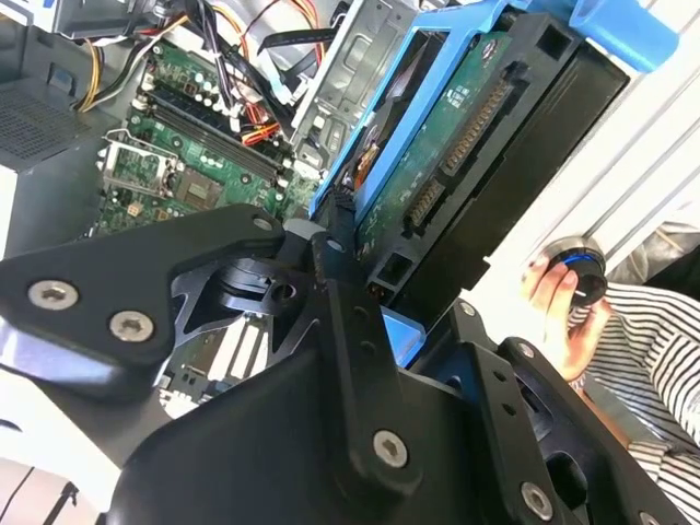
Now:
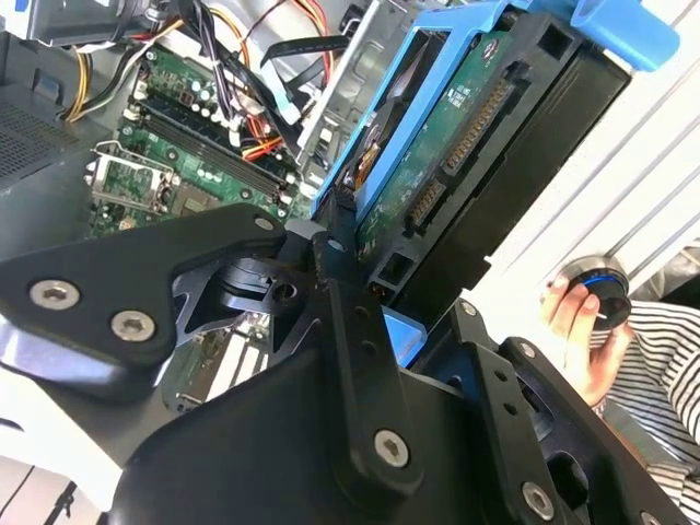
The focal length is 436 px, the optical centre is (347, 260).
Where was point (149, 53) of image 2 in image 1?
[156, 47]
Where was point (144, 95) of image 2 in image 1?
[152, 86]
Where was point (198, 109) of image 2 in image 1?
[201, 99]
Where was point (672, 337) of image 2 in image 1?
[654, 320]
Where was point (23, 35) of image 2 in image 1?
[49, 28]
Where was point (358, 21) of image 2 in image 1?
[344, 15]
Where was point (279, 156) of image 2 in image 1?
[276, 143]
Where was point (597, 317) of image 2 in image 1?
[576, 294]
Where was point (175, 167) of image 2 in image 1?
[179, 154]
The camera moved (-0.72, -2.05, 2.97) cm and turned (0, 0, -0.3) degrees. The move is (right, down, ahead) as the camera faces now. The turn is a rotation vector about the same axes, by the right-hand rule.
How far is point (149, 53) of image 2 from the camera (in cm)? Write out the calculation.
Match in image 1: (156, 47)
Lens distortion: small
With the camera's turn undone = (156, 47) rotated by (0, 0, 0.3) degrees = (157, 46)
Parallax in x = 157 - 149 = 8 px, too small to triangulate
Depth ≈ 35.5 cm
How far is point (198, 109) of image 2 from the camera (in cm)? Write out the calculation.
Match in image 1: (201, 99)
Lens distortion: small
With the camera's turn undone = (201, 99) rotated by (0, 0, 0.3) degrees = (202, 98)
Parallax in y = 98 - 109 = -11 px
Pixels from centre = 98 - 260 = -162 px
Depth = (focal length · move down - pixels from centre · move ahead) / parallax = (436 · (-2.05) - (-162) · 2.97) / (-11) = (-893.8 - (-481.14)) / (-11) = -412.66 / (-11) = 37.5 cm
